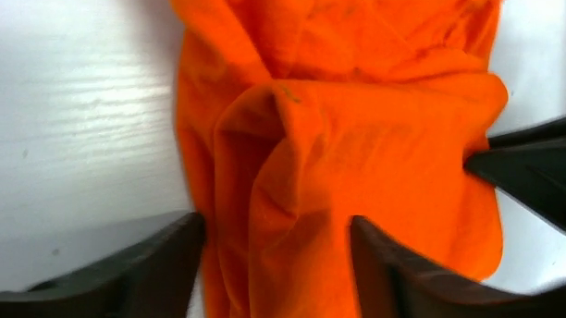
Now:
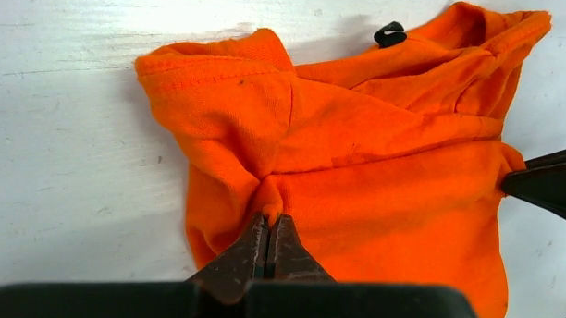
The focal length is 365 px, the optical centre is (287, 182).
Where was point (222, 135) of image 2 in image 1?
moved
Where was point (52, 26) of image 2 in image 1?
out of view
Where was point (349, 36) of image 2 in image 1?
out of view
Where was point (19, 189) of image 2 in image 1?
out of view
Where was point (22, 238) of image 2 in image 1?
out of view
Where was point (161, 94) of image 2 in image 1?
out of view
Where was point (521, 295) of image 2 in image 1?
out of view
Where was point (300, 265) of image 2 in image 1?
on the gripper
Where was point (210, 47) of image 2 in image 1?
out of view
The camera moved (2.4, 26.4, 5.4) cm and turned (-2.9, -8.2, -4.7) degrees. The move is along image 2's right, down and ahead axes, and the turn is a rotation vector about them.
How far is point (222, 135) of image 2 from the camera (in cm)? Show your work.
Match in image 1: it moved, so can't triangulate
Estimated depth ≈ 13.8 cm
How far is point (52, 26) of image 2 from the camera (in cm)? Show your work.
Match in image 1: out of view, so can't triangulate
Estimated depth ≈ 13.0 cm
